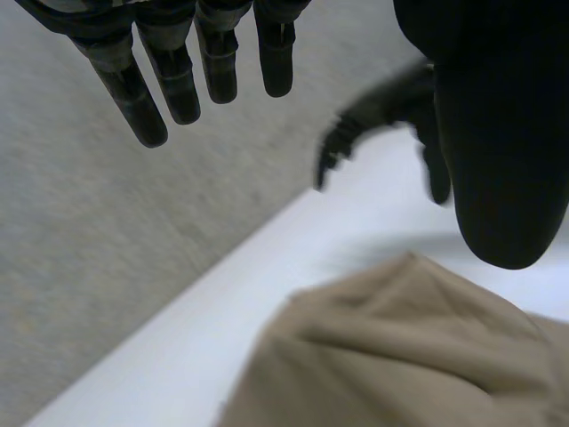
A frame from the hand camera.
larger camera distance point <13, 290> or point <300, 65>	point <300, 65>
larger camera distance point <108, 358> or point <188, 355>	point <108, 358>
larger camera distance point <3, 116> or point <210, 207>	point <210, 207>
range to point <214, 326> (meters)	0.574
estimated 3D distance, point <300, 65> to point <108, 358> (meters)	0.828
point <188, 355> → point <210, 207> length (meters)	0.360
